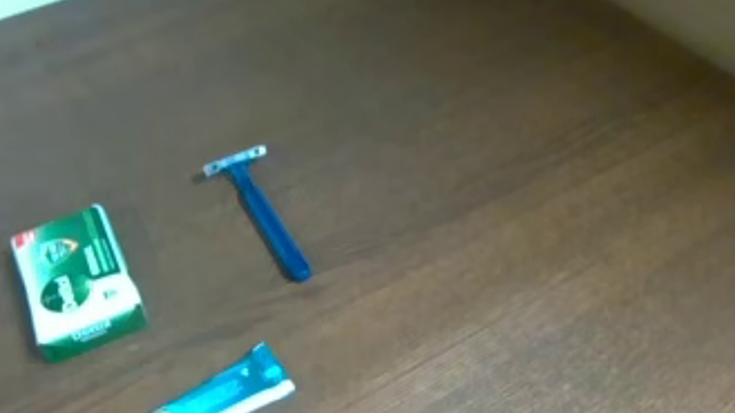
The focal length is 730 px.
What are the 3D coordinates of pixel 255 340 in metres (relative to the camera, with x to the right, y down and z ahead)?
(-0.063, 0.076, 0.413)

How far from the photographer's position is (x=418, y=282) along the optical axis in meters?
0.438

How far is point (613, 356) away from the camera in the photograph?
0.397 metres

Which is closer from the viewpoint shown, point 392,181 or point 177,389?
point 177,389

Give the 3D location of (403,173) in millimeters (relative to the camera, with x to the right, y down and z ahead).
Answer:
(25, -23, 504)

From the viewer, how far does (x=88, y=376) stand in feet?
1.317

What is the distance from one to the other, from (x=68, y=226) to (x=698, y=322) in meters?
0.377

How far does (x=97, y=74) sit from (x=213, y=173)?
0.168 meters

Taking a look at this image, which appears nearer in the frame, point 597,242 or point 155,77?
point 597,242

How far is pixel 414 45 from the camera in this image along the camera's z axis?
608 mm

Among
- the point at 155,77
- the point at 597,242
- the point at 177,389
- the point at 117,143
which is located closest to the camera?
the point at 177,389

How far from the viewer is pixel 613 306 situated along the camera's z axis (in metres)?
0.419

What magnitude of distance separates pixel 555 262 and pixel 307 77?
0.255 meters

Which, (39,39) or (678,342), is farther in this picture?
(39,39)

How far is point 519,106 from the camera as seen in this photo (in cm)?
54.8

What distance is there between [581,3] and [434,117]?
20.7cm

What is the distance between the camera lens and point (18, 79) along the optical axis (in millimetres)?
594

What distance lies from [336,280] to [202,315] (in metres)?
0.082

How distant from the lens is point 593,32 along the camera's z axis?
0.613 metres

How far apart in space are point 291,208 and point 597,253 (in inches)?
7.83

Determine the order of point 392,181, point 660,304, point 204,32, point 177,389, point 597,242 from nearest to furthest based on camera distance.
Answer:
point 177,389, point 660,304, point 597,242, point 392,181, point 204,32

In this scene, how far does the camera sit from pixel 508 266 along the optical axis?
0.444m

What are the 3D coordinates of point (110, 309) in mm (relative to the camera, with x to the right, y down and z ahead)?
(-141, 57, 402)
